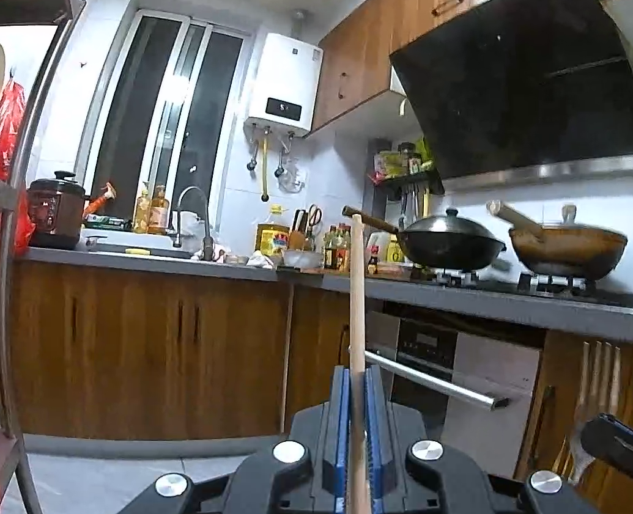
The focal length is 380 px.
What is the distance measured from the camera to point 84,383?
1125 millimetres

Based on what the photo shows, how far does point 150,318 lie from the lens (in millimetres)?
1247

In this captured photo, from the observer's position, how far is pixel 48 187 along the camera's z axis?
1160 millimetres

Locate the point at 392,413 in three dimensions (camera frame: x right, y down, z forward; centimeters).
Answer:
(2.0, 4.2, 9.4)

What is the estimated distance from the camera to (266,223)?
1925 mm

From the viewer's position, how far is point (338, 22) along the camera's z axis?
1.878 m

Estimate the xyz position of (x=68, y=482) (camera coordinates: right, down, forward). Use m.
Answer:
(-0.896, 0.746, 0.921)

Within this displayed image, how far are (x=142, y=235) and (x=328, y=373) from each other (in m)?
1.150

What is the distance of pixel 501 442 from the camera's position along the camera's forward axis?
0.564 m

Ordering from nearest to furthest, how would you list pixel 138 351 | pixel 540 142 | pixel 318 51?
pixel 540 142 < pixel 138 351 < pixel 318 51

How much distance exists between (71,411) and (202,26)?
7.101ft

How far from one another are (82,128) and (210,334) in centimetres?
116.6

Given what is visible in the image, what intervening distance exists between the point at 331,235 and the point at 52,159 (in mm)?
1428

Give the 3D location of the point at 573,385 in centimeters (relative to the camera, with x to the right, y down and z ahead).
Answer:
(39.9, 19.7, 46.4)

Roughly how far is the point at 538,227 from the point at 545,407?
1.263 feet

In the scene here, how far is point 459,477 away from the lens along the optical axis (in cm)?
6.4

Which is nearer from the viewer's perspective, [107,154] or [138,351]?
[138,351]

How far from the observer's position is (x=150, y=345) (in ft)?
4.081

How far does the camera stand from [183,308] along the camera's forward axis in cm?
130.2

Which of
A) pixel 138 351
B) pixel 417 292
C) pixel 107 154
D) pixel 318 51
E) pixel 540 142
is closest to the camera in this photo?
pixel 417 292

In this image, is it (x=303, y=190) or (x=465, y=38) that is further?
(x=303, y=190)

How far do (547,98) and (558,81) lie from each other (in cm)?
7.2
